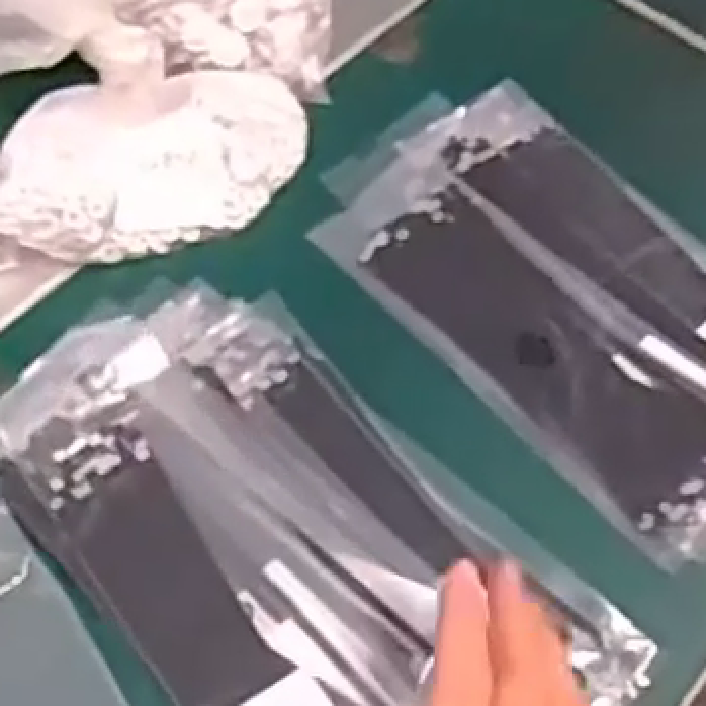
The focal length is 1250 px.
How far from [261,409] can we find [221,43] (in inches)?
9.16

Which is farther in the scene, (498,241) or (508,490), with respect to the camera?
(498,241)

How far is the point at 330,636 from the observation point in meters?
0.505

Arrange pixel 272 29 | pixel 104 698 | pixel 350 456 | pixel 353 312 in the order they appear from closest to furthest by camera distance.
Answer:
pixel 104 698, pixel 350 456, pixel 353 312, pixel 272 29

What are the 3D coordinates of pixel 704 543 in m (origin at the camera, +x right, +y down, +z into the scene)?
(0.160, 0.088, 0.594)

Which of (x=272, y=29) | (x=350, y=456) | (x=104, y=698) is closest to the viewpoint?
(x=104, y=698)

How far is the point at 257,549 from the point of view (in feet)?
1.724

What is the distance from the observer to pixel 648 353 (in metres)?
0.638

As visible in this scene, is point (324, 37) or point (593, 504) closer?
point (593, 504)

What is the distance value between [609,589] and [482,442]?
90 mm

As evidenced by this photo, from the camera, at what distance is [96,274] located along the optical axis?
0.628 metres

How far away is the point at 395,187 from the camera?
68.4 cm

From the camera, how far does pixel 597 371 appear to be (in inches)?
24.85

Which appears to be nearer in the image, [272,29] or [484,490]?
[484,490]

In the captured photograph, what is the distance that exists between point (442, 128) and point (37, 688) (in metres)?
0.380

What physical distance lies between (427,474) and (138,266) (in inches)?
7.28

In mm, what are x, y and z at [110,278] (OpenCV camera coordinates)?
(-122, -38, 627)

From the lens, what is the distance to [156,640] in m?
0.505

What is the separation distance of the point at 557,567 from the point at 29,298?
28.2 cm

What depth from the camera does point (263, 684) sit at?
49.8 centimetres

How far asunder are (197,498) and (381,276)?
174mm

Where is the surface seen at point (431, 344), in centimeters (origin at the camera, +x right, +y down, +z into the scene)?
(3.8, -0.3, 62.9)

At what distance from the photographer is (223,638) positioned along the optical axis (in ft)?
1.663
